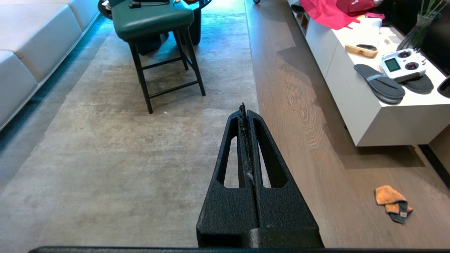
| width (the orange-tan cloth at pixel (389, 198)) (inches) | 4.1 |
